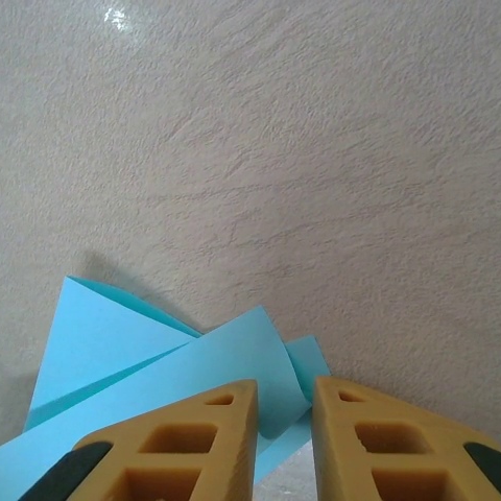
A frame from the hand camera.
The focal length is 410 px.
* **the paper plane at column 111, row 344 horizontal offset from tool tip (m; positive means right):** -0.047
* **fingertips to the paper plane at column 111, row 344 along approach axis (m):** 0.015
